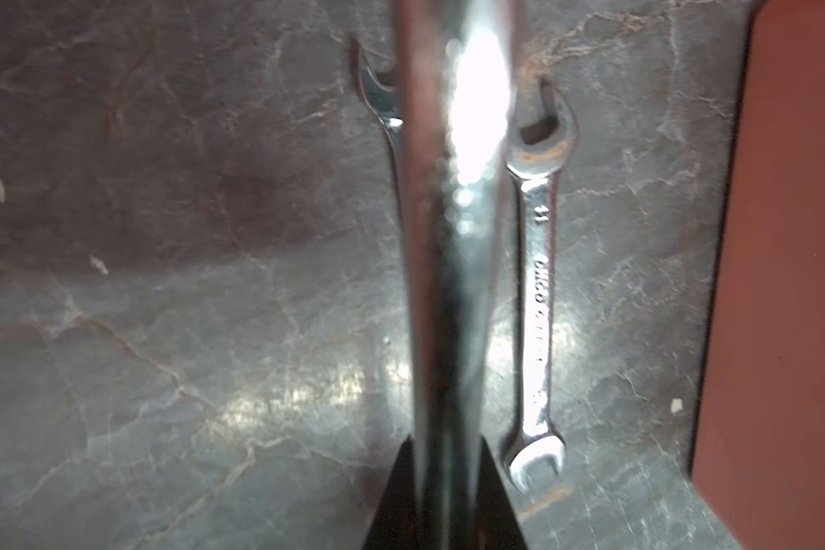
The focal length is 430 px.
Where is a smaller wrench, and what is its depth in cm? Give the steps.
Location: (534, 162)
Edges: (529, 465), (545, 82)
Apparent size = √((545 - 529)² + (465 - 82)²) = 383 px
Actual size ≈ 14.3 cm
Distance = focal length × actual size / apparent size = 430 × 14.3 / 383 = 16.1 cm
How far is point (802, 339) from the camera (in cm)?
14.4
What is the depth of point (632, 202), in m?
0.170
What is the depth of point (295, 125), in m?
0.128
